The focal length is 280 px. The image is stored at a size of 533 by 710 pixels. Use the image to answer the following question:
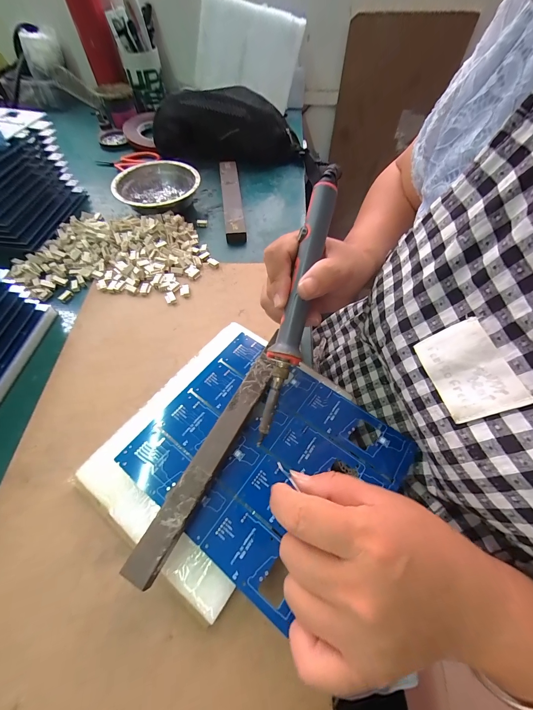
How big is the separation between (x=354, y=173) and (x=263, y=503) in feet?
2.793

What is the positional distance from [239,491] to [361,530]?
10.7cm

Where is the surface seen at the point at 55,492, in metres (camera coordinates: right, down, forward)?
(-0.176, 0.115, 0.231)

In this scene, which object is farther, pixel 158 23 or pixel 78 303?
pixel 158 23

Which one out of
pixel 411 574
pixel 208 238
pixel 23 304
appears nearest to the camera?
pixel 411 574

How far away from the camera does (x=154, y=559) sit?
0.179 metres

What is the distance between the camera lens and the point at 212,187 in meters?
0.483

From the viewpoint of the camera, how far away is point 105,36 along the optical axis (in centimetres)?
51.0

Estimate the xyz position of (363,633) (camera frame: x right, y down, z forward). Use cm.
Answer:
(4.4, 12.7, 12.6)

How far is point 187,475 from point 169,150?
1.797 feet

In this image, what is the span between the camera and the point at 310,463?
0.226 meters

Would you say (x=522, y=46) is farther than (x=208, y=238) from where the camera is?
No

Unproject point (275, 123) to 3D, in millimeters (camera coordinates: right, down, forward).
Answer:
(16, -409, 490)

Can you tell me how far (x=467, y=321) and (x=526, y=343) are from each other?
3.1 centimetres

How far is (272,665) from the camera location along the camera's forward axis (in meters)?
0.182

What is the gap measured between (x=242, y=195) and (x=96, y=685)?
1.861 feet

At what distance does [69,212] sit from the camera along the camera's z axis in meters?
0.432

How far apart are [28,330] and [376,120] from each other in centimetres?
82.1

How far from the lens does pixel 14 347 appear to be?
0.295 meters

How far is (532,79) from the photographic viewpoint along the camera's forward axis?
15.4 cm

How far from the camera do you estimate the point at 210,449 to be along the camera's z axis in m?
0.216

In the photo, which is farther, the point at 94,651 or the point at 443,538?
the point at 94,651

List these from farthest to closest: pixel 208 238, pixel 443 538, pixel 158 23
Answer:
pixel 158 23, pixel 208 238, pixel 443 538
